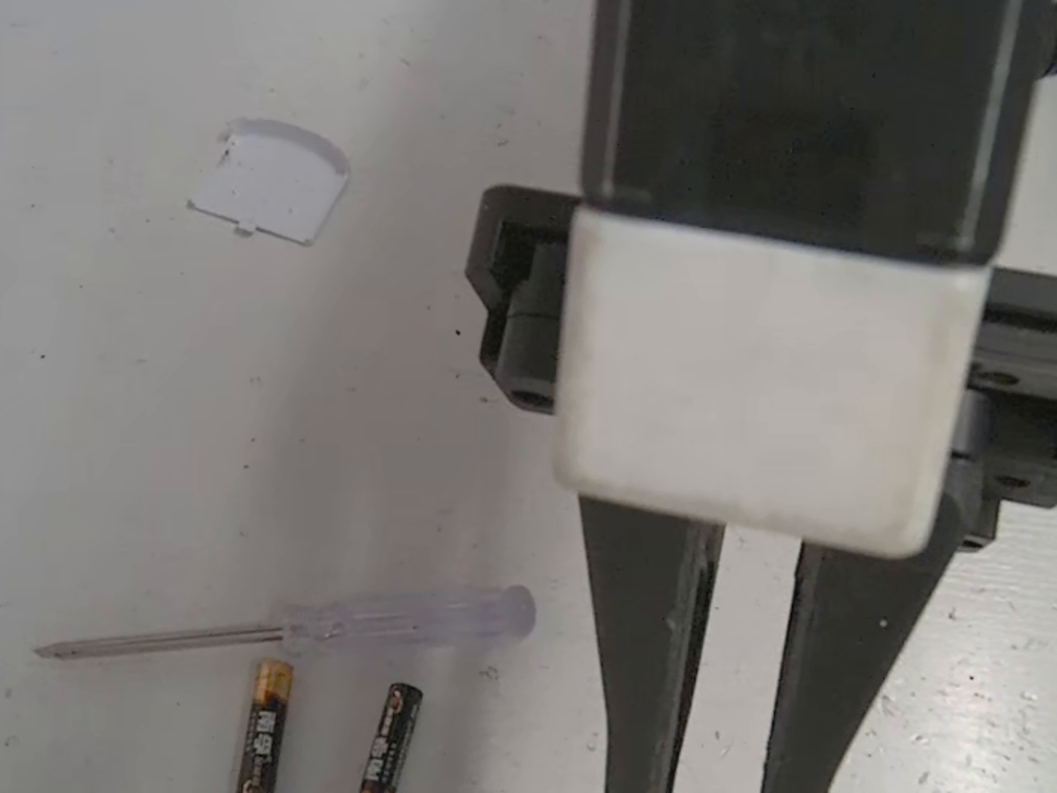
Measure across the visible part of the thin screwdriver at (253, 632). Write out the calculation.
Actual size ≈ 15.0 cm
Opposite edges: (36, 649), (534, 612)
Apparent size = √((534 − 36)² + (649 − 612)²) = 499 px
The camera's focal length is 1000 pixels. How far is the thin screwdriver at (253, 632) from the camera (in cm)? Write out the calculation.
Distance = focal length × actual size / apparent size = 1000 × 15.0 / 499 = 30.1 cm
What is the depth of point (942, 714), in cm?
32.2
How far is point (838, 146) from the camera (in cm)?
7.3
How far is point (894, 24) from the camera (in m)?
0.070
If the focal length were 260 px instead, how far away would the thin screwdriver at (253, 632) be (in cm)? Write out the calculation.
Distance = focal length × actual size / apparent size = 260 × 15.0 / 499 = 7.8 cm
